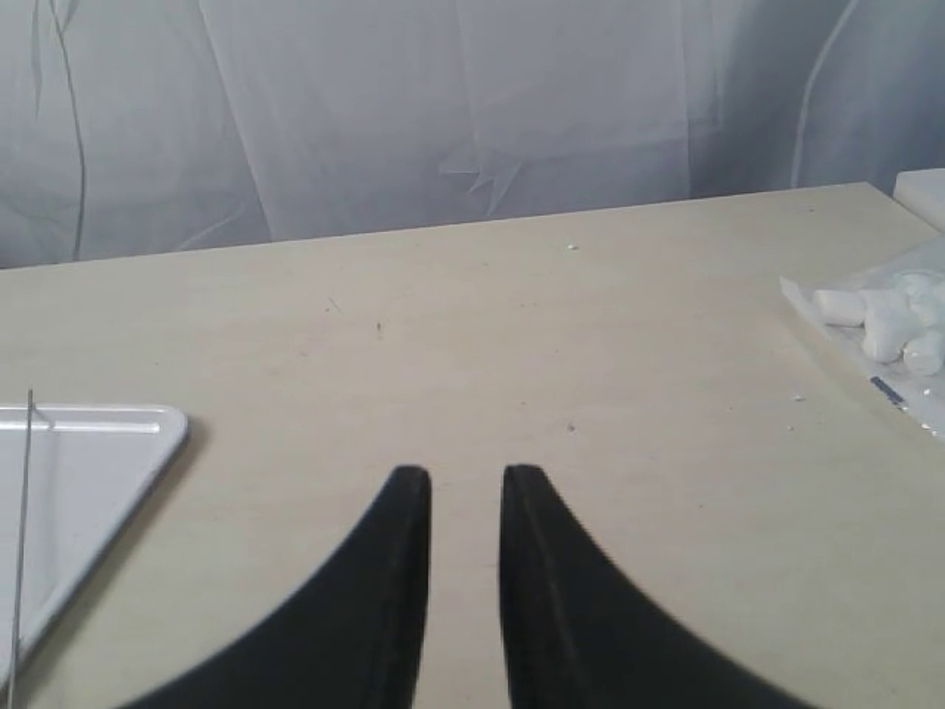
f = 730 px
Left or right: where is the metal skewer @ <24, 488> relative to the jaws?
left

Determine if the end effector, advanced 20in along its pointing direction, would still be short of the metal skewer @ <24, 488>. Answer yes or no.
no

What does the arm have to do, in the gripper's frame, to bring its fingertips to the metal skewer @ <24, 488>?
9.9in left, 6.4in down and 10.4in forward

